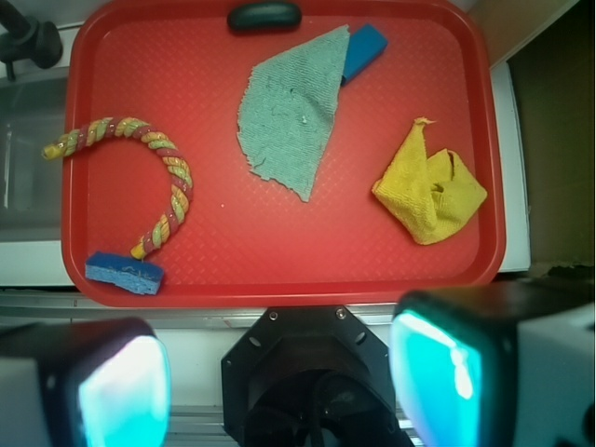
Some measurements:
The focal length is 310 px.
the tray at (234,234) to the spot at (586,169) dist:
30.8 cm
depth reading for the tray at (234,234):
28.0 cm
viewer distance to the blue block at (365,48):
28.3 cm
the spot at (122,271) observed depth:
25.5 cm
